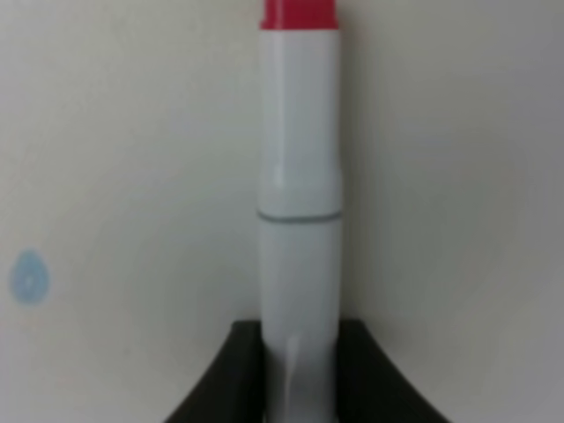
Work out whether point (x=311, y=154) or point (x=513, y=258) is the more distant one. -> Point (x=513, y=258).
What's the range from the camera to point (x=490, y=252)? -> About 127 millimeters.
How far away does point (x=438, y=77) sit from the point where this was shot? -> About 110 millimeters.
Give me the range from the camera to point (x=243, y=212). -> About 115 millimeters.
